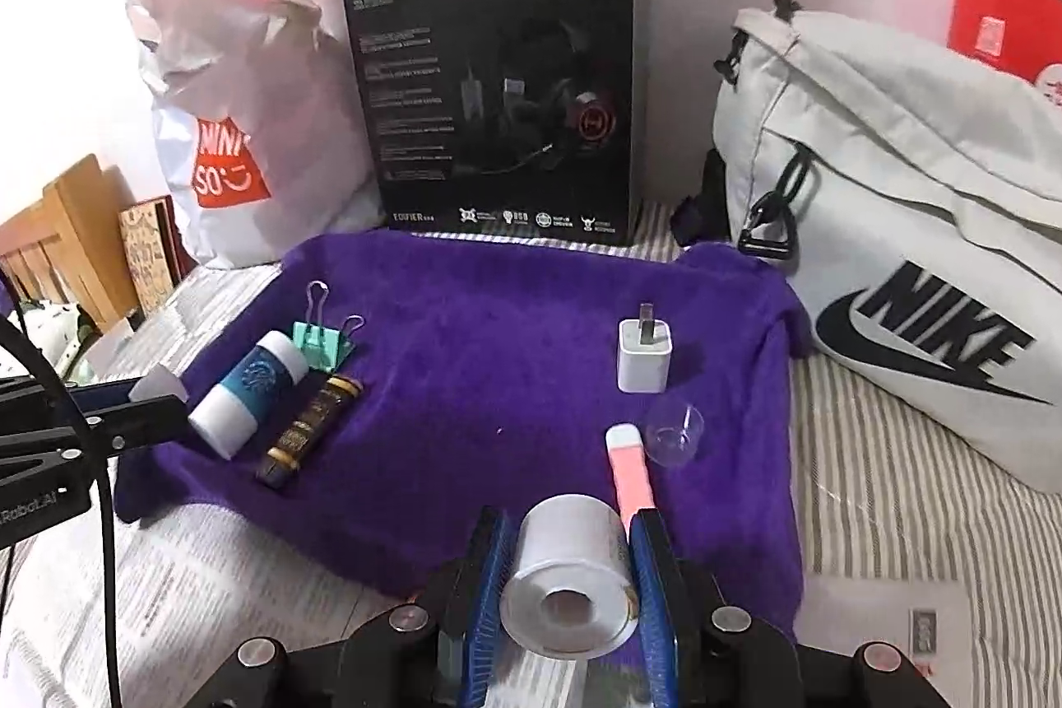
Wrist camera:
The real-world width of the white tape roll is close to 2.5 centimeters.
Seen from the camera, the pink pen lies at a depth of 21.5 centimeters.
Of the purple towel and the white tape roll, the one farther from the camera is the purple towel.
